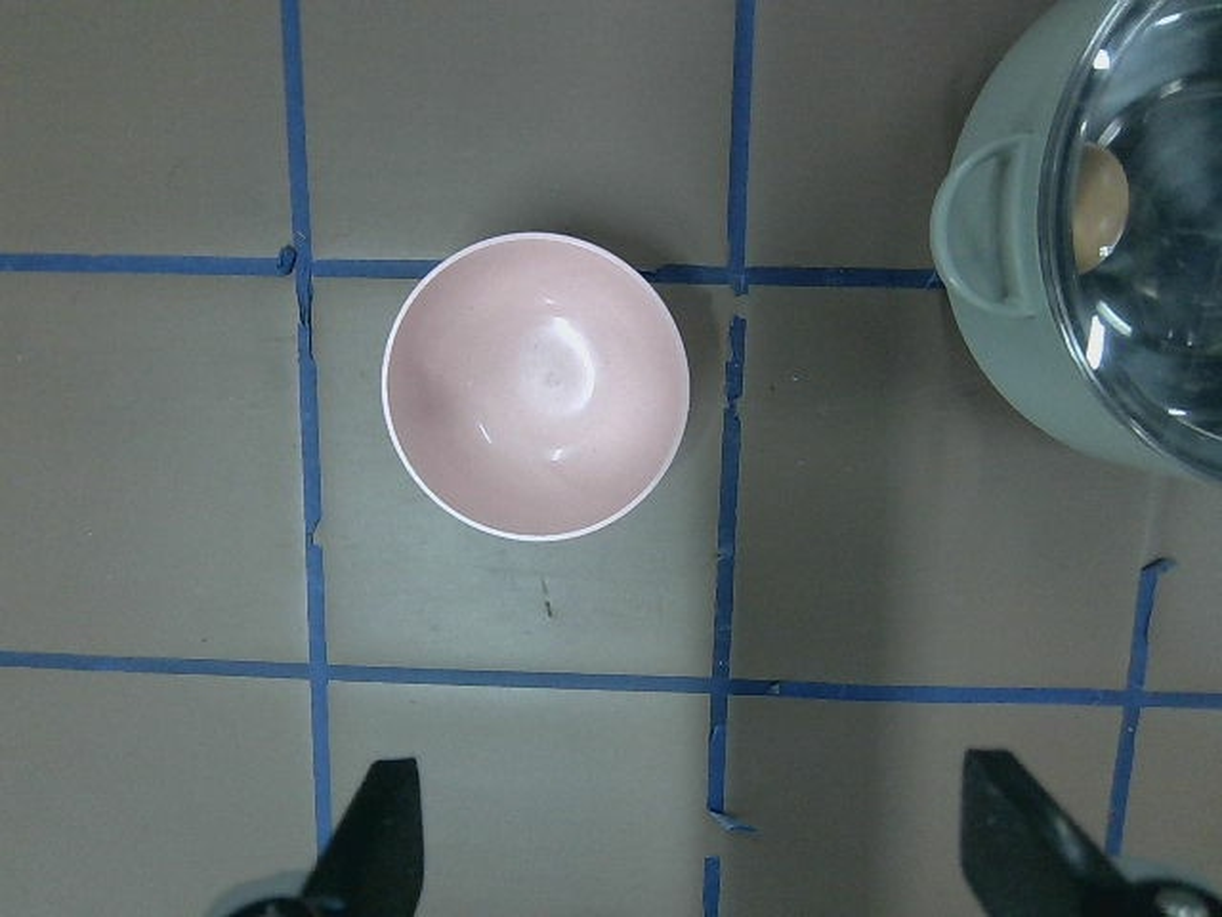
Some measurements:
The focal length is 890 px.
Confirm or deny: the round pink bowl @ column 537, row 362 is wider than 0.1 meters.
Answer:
yep
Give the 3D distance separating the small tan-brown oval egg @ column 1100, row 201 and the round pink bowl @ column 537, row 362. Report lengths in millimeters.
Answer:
~281 millimeters
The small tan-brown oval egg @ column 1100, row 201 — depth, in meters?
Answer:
Depth: 0.394 meters.
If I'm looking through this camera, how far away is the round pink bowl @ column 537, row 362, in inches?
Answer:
Somewhere near 19.1 inches.
